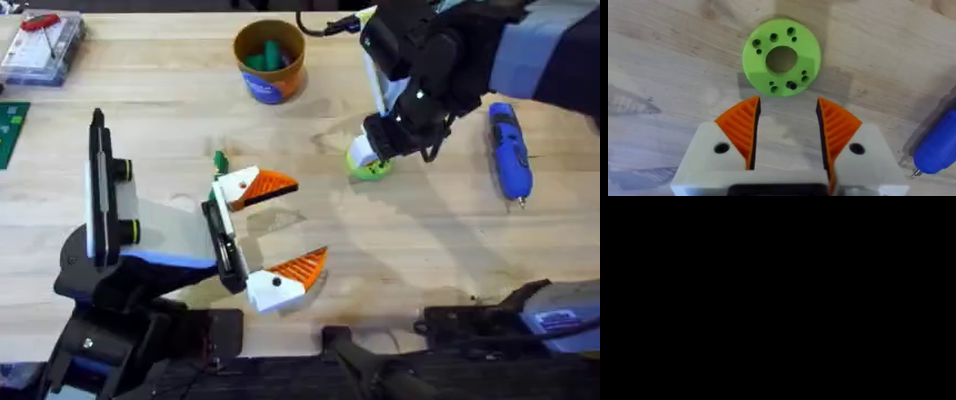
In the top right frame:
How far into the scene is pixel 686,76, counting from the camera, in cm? 24.5 cm
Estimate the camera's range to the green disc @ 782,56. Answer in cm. 24.3 cm
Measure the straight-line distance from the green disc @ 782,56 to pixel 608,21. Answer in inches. 7.4 in
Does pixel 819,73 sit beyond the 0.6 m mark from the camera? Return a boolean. false
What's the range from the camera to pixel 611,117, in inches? 10.3 in
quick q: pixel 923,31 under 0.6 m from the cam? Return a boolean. true
